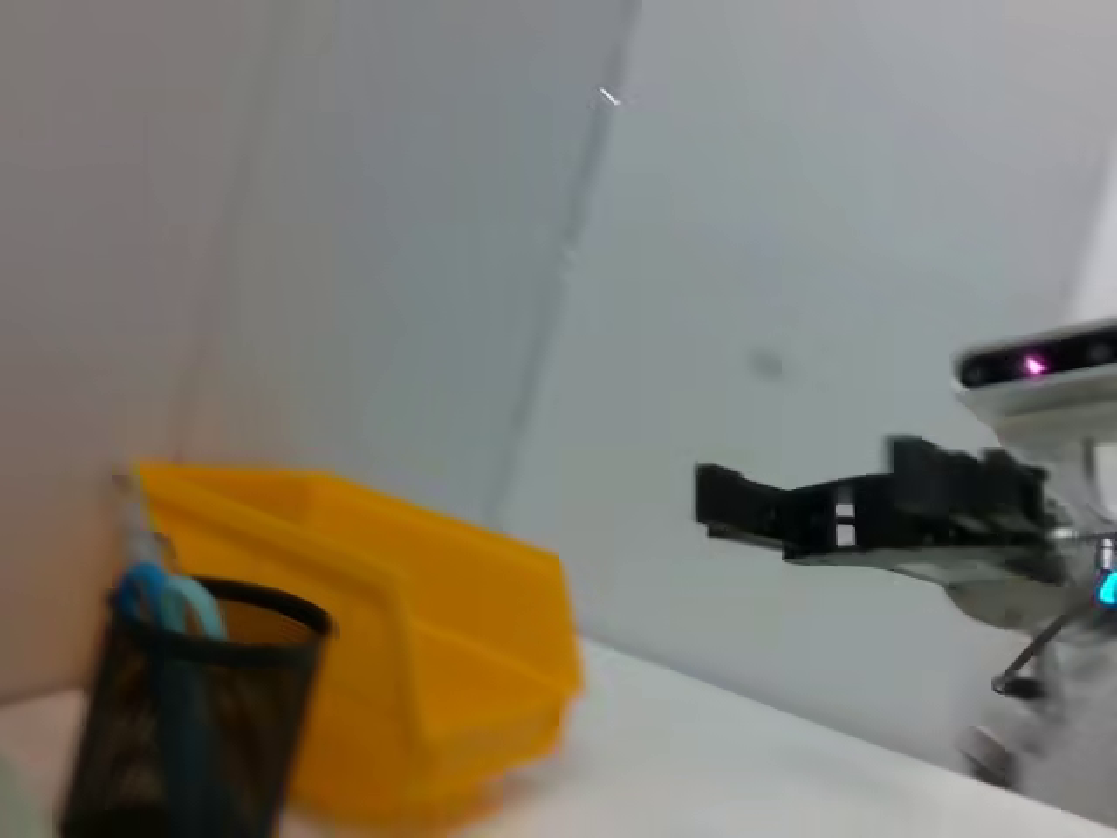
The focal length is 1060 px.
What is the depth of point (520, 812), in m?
0.539
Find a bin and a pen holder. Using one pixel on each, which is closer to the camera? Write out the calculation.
Bin: at (435, 646), depth ~ 59.5 cm
Pen holder: at (182, 725), depth ~ 36.5 cm
Comparison: 36.5 < 59.5
Closer to the camera: pen holder
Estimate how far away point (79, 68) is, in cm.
46.7
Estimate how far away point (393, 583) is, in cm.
45.2
